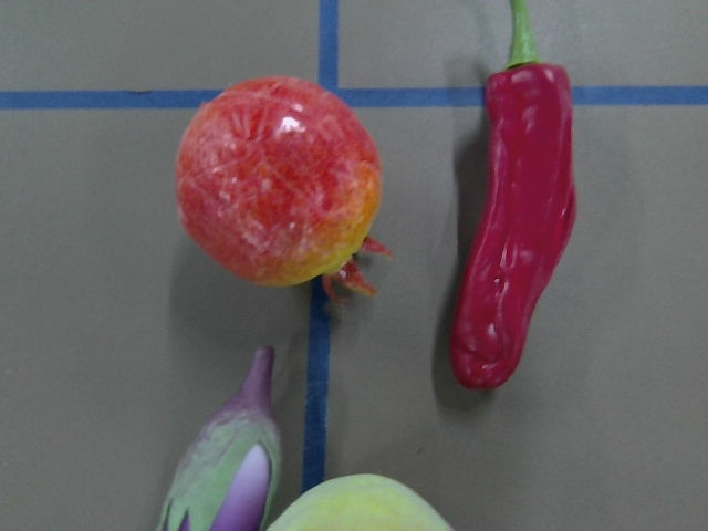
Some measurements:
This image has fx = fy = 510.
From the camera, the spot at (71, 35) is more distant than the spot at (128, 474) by 4.2 cm.
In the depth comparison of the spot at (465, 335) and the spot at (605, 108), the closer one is the spot at (465, 335).
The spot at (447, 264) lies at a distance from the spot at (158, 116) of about 15.8 cm.
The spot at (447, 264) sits 23.0 cm from the camera.
